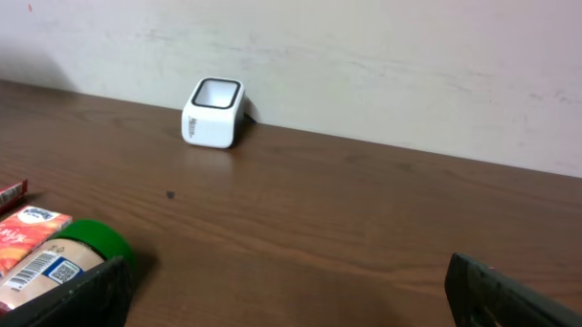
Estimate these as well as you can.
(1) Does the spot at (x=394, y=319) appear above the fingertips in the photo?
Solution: no
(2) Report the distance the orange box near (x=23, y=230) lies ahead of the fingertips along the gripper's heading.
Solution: roughly 164 millimeters
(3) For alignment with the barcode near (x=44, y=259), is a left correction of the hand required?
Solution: yes
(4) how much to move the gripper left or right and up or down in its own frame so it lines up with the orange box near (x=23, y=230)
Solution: 245 millimeters to the left and 99 millimeters down
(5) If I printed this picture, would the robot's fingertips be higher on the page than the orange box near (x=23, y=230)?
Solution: no
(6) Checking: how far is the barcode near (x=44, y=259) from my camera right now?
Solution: roughly 214 millimeters
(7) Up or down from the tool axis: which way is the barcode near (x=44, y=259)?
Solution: down
